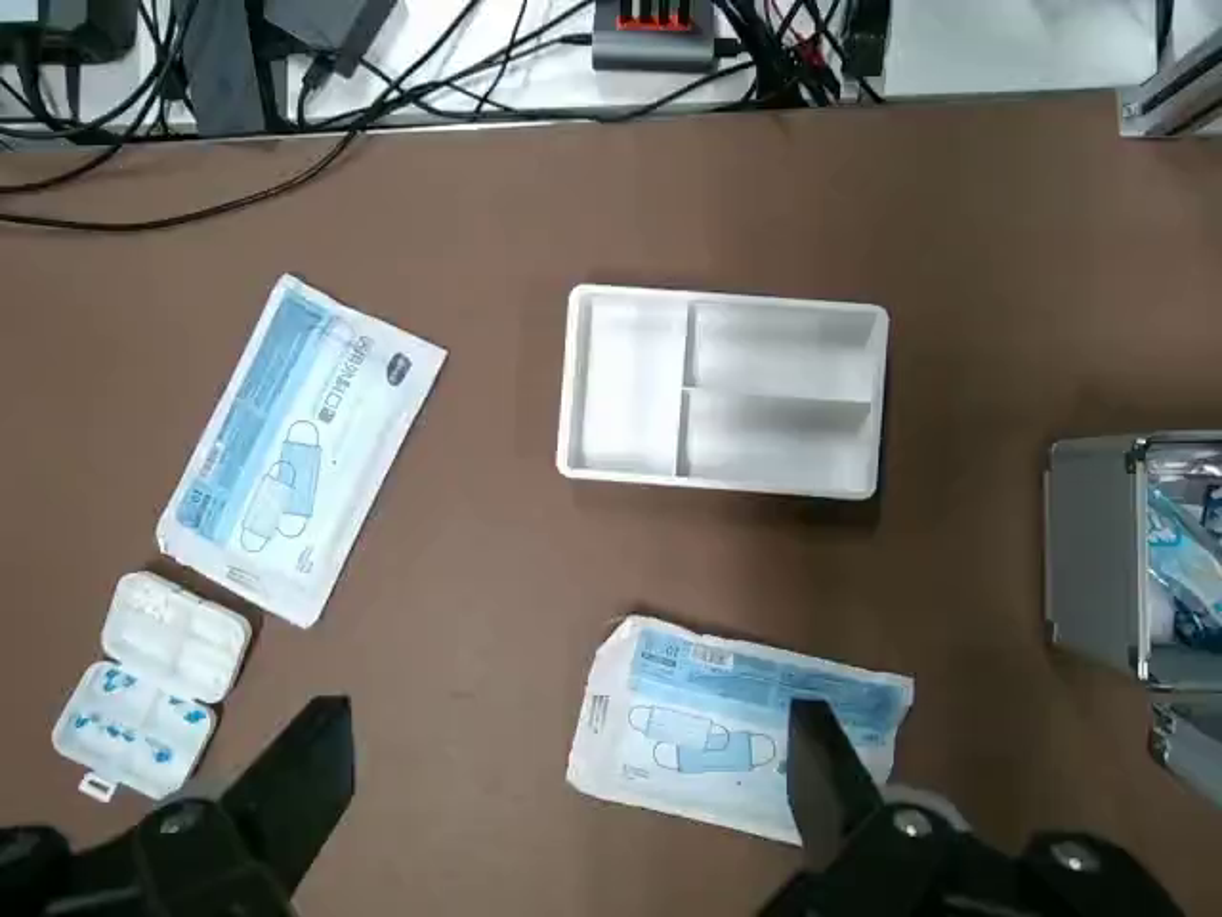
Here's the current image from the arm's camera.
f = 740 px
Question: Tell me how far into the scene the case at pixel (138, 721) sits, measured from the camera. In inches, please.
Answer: It's roughly 22.8 inches from the lens.

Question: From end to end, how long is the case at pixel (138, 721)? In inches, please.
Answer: It's about 7.1 inches long.

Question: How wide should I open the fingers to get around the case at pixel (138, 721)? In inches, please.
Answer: About 4.4 inches across.

